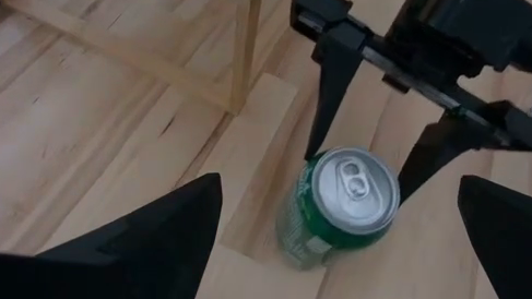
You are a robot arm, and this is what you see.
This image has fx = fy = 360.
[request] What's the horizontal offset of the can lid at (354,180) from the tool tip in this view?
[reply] Something like 1.2 centimetres to the right.
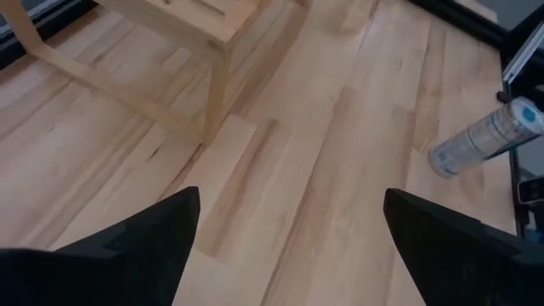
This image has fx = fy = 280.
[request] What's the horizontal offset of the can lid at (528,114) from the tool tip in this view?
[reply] Something like 30.2 centimetres to the right.
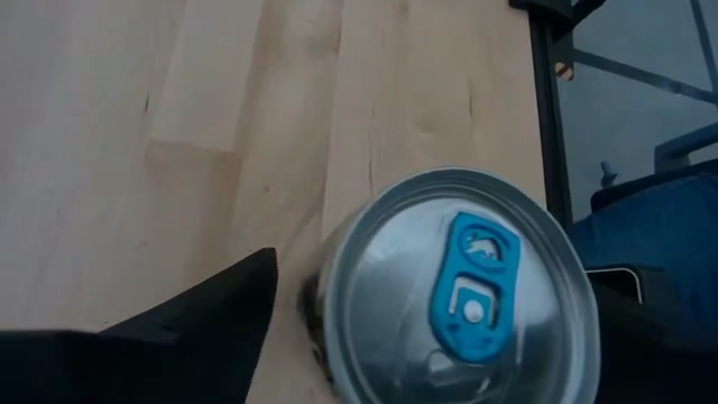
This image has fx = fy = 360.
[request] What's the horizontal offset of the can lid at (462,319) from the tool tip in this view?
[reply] Something like 0.8 centimetres to the right.
